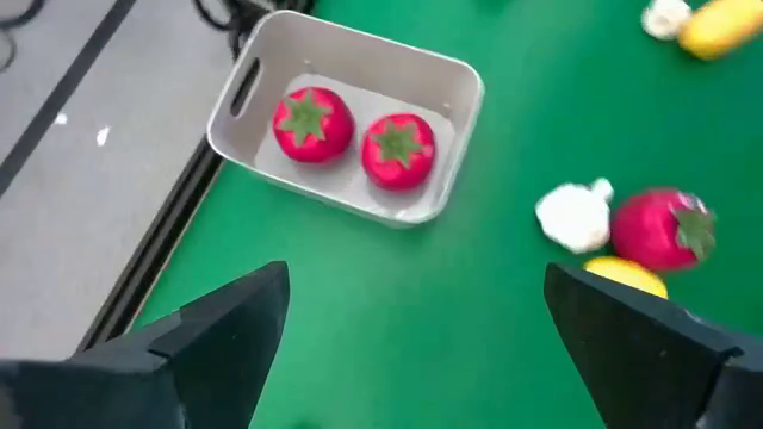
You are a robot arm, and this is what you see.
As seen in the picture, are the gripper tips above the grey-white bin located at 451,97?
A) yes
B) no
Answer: B)
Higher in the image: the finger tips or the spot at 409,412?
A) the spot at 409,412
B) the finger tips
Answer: B)
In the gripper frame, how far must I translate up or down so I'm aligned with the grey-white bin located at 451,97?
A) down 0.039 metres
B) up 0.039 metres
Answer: B)
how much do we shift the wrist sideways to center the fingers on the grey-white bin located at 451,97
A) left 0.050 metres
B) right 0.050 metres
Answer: B)
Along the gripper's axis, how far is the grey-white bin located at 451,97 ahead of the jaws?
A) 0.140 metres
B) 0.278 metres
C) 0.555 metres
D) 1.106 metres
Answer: B)
